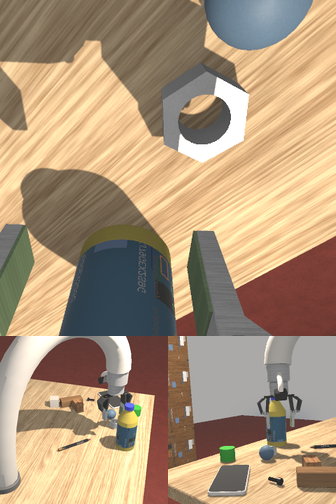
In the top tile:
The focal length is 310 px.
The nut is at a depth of 156mm.
